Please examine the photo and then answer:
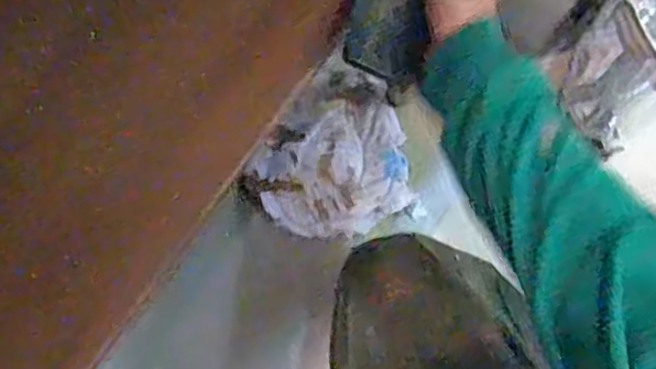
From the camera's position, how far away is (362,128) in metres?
0.730

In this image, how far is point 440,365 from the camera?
1.703 feet

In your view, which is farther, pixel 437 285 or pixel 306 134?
pixel 306 134

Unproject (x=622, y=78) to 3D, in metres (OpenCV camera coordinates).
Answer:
(0.284, -0.102, 0.683)

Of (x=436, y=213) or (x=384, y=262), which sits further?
(x=436, y=213)

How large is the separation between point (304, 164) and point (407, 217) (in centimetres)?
12.0

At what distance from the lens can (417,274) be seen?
1.942 feet

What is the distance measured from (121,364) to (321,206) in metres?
0.255

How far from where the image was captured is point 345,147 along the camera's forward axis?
2.393 ft

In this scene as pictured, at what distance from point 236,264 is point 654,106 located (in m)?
0.475

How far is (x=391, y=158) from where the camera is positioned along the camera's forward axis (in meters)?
0.727

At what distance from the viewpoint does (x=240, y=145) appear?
0.728 m

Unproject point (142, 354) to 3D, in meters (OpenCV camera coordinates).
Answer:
(-0.186, 0.170, 0.695)

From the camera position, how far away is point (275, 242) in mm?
720

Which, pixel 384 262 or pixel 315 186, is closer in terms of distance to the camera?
pixel 384 262

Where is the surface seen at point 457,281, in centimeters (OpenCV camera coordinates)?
(10.7, 8.0, 58.3)

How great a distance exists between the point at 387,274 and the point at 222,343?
0.671 feet

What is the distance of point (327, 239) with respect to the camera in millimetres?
721

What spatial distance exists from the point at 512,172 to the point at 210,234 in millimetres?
373

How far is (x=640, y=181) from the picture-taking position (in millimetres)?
783

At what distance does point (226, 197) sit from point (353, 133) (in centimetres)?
14.8
